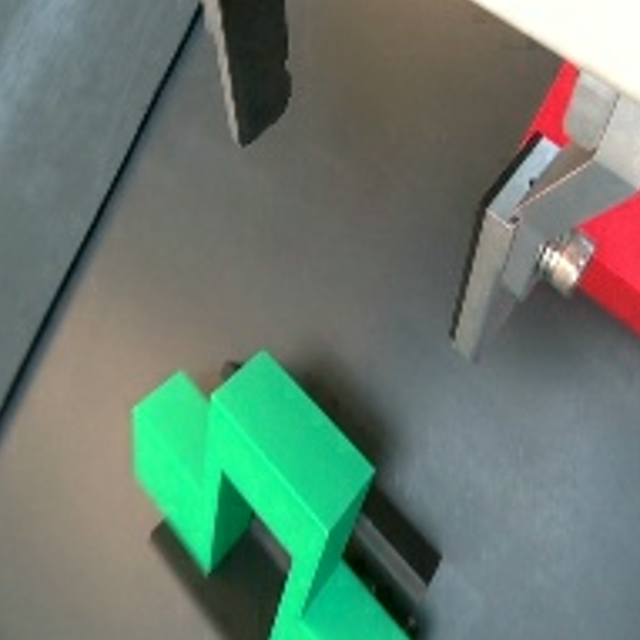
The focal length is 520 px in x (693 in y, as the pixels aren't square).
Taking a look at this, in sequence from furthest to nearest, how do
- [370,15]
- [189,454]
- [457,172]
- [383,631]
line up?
[370,15] > [457,172] > [189,454] > [383,631]

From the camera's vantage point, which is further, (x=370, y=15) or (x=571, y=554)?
(x=370, y=15)

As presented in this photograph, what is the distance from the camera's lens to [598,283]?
0.22 metres

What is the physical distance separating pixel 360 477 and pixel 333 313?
10.4cm

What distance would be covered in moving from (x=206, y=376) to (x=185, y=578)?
8.8cm

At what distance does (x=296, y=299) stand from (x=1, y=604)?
25.6 cm

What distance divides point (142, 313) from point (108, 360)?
0.03 metres

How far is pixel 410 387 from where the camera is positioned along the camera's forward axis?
273mm

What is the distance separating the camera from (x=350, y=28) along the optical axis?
30.3 centimetres

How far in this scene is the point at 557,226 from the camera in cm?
10.5

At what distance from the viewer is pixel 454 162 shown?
27.5cm

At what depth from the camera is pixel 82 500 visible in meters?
0.34

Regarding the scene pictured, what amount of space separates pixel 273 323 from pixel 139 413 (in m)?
0.08

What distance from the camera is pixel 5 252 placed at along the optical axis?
336mm

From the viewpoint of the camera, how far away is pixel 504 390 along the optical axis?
25.7 centimetres

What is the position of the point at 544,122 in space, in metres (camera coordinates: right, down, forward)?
(0.092, -0.061, 0.210)

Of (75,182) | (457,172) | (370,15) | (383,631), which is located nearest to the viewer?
(383,631)

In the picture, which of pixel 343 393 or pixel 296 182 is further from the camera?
pixel 296 182

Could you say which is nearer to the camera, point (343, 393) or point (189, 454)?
point (189, 454)

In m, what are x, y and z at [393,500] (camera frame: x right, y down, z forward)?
(0.038, 0.070, 0.270)

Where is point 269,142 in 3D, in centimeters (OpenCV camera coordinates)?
(-3.0, -8.0, 31.4)

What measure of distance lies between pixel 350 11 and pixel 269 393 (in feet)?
0.61

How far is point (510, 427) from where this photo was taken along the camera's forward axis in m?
0.25
